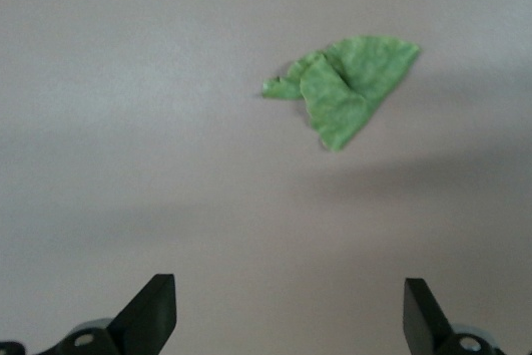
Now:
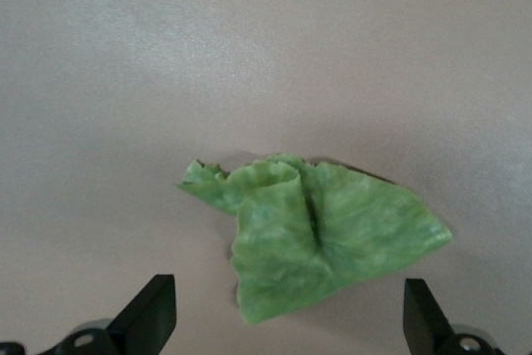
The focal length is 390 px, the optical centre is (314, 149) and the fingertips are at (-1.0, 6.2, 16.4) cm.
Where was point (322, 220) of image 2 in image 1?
[346, 75]
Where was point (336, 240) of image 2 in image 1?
[359, 81]
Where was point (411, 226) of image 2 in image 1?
[394, 53]
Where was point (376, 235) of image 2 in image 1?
[378, 67]
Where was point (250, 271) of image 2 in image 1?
[322, 124]
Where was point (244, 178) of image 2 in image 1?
[295, 69]
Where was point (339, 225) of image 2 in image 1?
[356, 71]
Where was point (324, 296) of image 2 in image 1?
[367, 115]
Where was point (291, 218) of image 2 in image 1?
[329, 77]
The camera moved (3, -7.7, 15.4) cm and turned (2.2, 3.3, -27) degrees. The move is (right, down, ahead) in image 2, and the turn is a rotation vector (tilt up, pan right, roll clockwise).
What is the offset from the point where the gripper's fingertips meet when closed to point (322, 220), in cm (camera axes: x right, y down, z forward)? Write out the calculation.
In image 1: (346, 75)
Lens distortion: small
Corrected for the turn = (346, 75) rotated by (-2.2, -3.3, 27) degrees = (350, 107)
Parallax in y = 107 − 220 = -113 px
Pixels from centre = 107 − 149 = -42 px
Depth = (focal length × move down − pixels from centre × move ahead) ÷ parallax = (390 × (-7.7) − (-42) × 15.4) ÷ (-113) = (-3003 − (-646.8)) ÷ (-113) = -2356.2 ÷ (-113) = 20.9 cm
Right of the camera = (x − centre x) × depth ÷ focal length = (322 − 314) × 20.9 ÷ 390 = 0.4 cm
Down from the camera = (y − centre y) × depth ÷ focal length = (220 − 149) × 20.9 ÷ 390 = 3.8 cm
From the fingertips = (right, down, depth) − fingertips = (0.4, 3.8, 20.9) − (-1.0, 6.2, 16.4) = (1.4, -2.4, 4.5) cm
If I closed now, would that point be between the fingertips? no
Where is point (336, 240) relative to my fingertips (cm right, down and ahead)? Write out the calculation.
In image 1: (359, 81)
Lens distortion: small
Corrected for the turn = (359, 81) rotated by (-2.2, -3.3, 27) degrees = (359, 119)
Parallax in y = 119 − 240 = -121 px
Pixels from centre = 119 − 149 = -30 px
Depth = (focal length × move down − pixels from centre × move ahead) ÷ parallax = (390 × (-7.7) − (-30) × 15.4) ÷ (-121) = (-3003 − (-462)) ÷ (-121) = -2541 ÷ (-121) = 21.0 cm
Right of the camera = (x − centre x) × depth ÷ focal length = (336 − 314) × 21.0 ÷ 390 = 1.2 cm
Down from the camera = (y − centre y) × depth ÷ focal length = (240 − 149) × 21.0 ÷ 390 = 4.9 cm
From the fingertips = (right, down, depth) − fingertips = (1.2, 4.9, 21.0) − (-1.0, 6.2, 16.4) = (2.2, -1.3, 4.6) cm
If I closed now, would that point be between the fingertips? no
